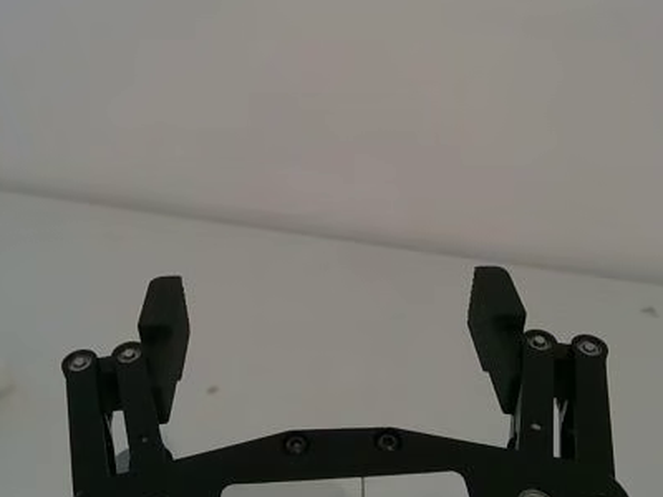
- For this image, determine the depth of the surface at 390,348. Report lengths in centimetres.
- Approximately 43.1 centimetres.
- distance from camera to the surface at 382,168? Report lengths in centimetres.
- Roughly 52.0 centimetres from the viewpoint.
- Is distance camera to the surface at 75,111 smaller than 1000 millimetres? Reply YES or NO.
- YES
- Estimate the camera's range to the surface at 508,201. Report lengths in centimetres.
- Depth: 52.1 centimetres.
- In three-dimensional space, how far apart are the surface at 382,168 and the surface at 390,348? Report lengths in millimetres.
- About 157 millimetres.
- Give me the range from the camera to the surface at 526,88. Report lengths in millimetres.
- I'd say 459 millimetres.
